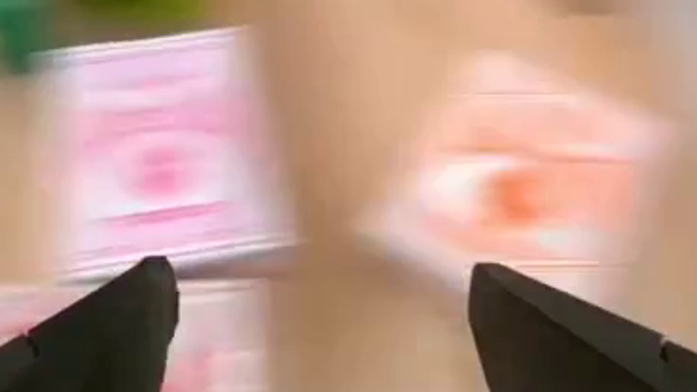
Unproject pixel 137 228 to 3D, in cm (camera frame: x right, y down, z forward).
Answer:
(-6.1, 0.9, 17.3)

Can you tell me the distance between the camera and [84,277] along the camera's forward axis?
0.162 m

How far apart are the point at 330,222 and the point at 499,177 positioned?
0.180 feet

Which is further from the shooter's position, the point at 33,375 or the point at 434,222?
the point at 434,222

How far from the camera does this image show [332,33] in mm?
253

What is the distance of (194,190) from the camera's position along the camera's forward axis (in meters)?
0.182

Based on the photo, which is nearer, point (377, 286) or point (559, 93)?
point (377, 286)

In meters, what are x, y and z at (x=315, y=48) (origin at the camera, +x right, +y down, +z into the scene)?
(-0.014, -0.059, 0.247)

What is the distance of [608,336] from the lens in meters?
0.081

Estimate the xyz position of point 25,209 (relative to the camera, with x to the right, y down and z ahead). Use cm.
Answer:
(-10.6, 0.4, 19.1)

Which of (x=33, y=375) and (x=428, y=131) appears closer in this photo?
(x=33, y=375)

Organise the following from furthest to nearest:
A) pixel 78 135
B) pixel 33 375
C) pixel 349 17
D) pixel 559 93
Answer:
pixel 349 17, pixel 559 93, pixel 78 135, pixel 33 375

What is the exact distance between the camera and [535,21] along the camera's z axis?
0.271 m

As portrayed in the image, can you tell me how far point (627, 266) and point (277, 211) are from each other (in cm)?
11.5

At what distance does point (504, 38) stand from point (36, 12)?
18.2 centimetres

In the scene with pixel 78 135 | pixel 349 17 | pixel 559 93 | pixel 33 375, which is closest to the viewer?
pixel 33 375

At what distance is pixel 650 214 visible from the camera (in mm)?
224

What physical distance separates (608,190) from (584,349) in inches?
5.34

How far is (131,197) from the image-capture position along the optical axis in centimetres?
17.8

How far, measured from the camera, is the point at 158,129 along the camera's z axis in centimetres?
19.3

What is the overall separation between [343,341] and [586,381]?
11.1cm

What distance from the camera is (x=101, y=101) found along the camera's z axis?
19.6 centimetres
